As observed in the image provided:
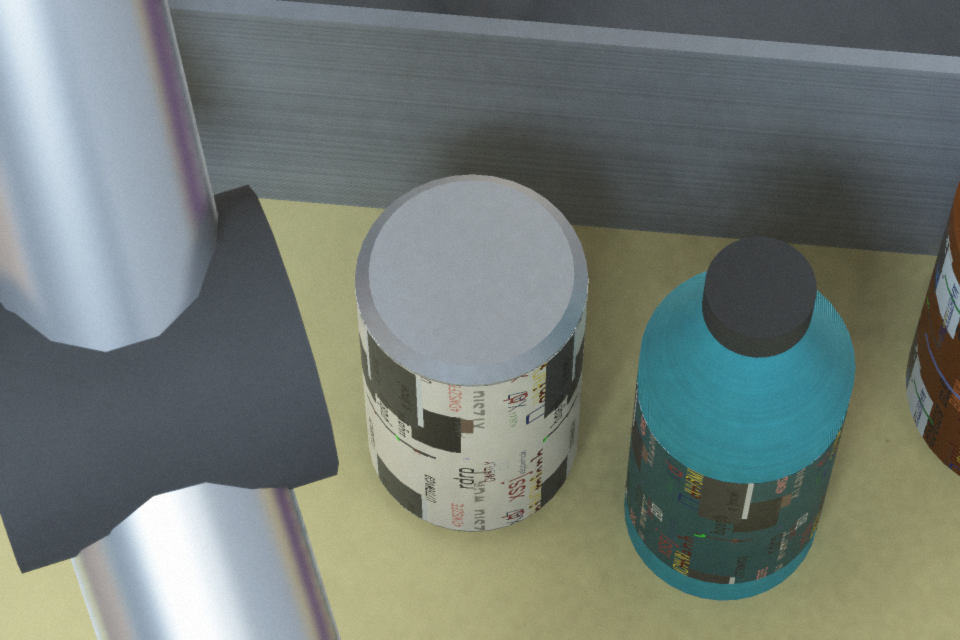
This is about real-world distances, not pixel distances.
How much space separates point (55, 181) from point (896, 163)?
0.503 m

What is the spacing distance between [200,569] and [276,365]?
0.131ft

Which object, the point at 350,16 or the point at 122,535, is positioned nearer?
the point at 122,535

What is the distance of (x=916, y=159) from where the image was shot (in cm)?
100.1

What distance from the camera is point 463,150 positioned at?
102.4 centimetres

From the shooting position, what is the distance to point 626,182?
40.67 inches

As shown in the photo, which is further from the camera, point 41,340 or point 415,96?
point 415,96

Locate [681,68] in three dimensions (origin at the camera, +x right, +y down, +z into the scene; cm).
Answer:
(5.9, -7.4, 96.3)

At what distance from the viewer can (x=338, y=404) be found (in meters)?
1.038

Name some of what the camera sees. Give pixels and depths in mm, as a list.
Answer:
- bottle (736, 422): 899 mm

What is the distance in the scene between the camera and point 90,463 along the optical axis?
0.561 metres

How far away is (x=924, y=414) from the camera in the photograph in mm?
1014

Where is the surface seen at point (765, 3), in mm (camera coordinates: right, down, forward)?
(96, -106, 1095)

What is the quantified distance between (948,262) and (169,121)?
1.421 feet

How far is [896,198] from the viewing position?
1.025 m

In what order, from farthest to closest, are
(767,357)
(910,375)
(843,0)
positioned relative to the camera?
1. (843,0)
2. (910,375)
3. (767,357)

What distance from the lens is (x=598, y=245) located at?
3.481ft

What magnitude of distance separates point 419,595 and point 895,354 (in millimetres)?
172
